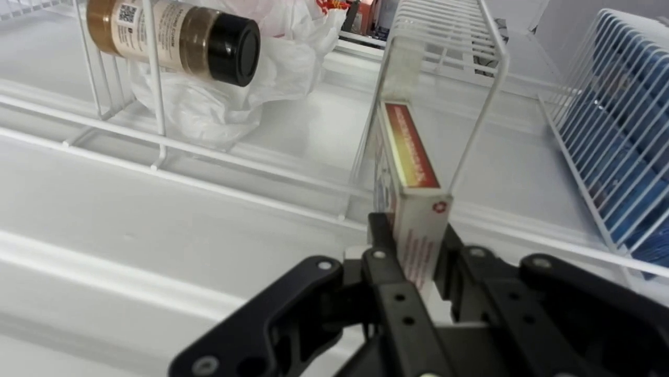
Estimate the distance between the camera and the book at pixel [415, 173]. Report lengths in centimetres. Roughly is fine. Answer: 14
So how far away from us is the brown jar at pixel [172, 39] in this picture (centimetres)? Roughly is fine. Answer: 24
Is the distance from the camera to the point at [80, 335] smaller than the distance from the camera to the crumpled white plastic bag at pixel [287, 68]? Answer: Yep
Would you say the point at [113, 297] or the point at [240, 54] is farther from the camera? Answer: point at [240, 54]
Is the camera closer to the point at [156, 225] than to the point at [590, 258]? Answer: Yep
